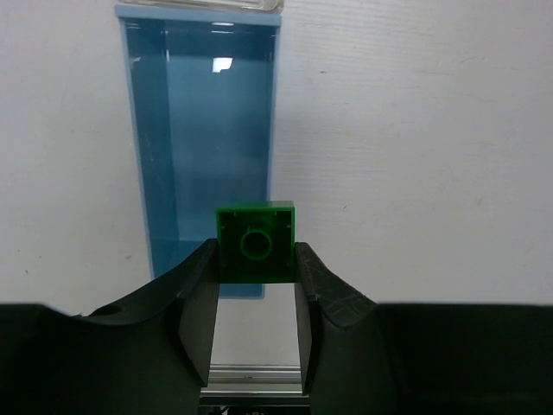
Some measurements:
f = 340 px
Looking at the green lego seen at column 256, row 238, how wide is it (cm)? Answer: 3.1 cm, roughly.
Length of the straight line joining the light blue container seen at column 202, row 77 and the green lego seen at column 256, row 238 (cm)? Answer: It comes to 14.0 cm.
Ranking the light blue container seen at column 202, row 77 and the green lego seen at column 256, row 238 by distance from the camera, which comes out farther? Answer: That's the light blue container.
